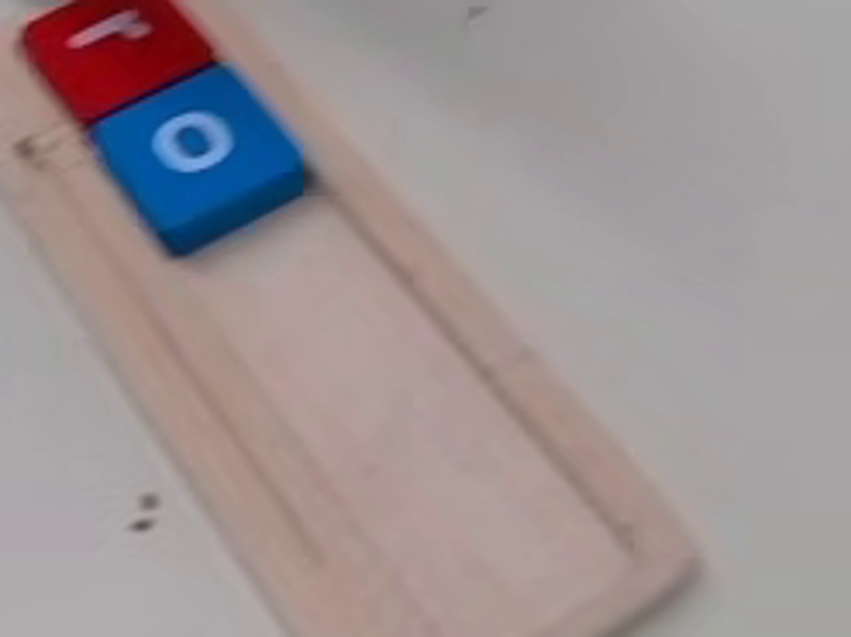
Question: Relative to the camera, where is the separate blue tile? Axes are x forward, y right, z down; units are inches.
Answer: [9.7, -0.6, -0.9]

